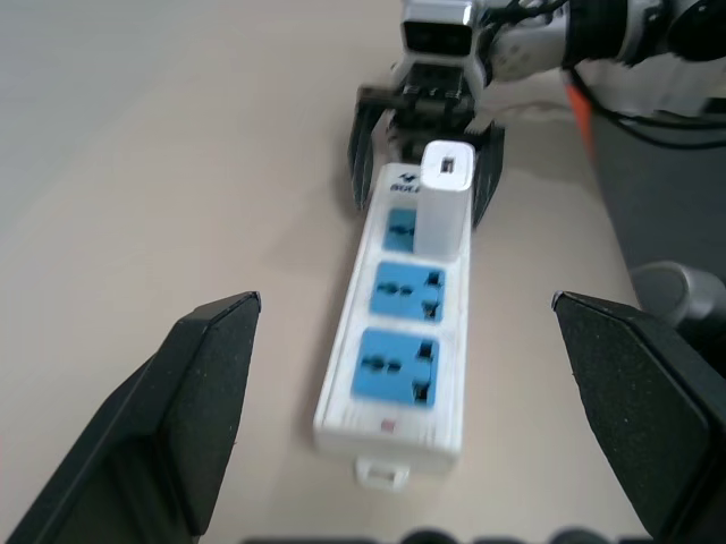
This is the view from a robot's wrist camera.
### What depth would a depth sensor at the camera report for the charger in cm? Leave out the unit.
20.2

